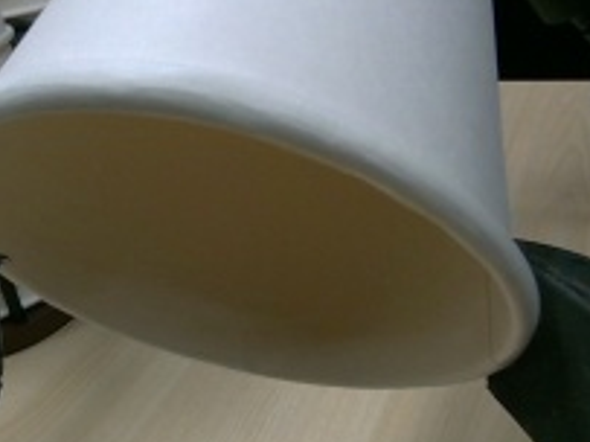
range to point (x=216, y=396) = 24.4 cm.
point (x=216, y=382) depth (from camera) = 25.1 cm.
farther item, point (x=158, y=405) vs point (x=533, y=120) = Point (x=533, y=120).
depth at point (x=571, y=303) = 8.3 cm.
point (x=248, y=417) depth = 23.4 cm.
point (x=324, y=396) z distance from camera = 24.1 cm.
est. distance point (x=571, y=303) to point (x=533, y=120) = 38.6 cm.
